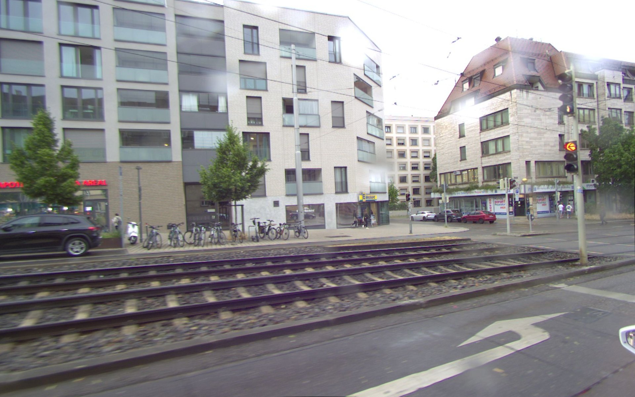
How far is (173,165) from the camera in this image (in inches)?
982

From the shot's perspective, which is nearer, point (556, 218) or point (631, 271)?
point (631, 271)

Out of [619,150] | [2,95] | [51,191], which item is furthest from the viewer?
[619,150]

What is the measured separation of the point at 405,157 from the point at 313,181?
169 ft

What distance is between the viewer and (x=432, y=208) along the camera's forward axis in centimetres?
5508

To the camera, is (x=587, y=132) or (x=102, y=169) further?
(x=587, y=132)

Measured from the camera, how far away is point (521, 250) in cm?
1178

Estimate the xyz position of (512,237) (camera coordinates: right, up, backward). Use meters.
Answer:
(9.37, -1.70, -15.85)

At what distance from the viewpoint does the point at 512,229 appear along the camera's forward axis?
752 inches

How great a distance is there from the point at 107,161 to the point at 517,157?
41.1 metres

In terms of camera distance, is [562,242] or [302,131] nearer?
[562,242]

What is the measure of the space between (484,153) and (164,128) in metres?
37.4

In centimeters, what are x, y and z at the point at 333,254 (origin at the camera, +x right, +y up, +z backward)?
(48, -183, -1151)

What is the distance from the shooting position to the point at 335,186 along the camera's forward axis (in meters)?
29.7

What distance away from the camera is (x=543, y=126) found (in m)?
39.5

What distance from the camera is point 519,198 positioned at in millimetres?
43772

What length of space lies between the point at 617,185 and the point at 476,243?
112ft

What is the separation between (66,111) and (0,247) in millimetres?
15387

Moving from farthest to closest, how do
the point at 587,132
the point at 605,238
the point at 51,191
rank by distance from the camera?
the point at 587,132 → the point at 51,191 → the point at 605,238

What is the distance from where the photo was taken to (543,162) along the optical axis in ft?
130

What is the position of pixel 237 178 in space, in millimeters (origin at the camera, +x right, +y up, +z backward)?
(-4583, 1182, -18112)

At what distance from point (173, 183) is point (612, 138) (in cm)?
4430

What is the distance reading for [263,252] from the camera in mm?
11382
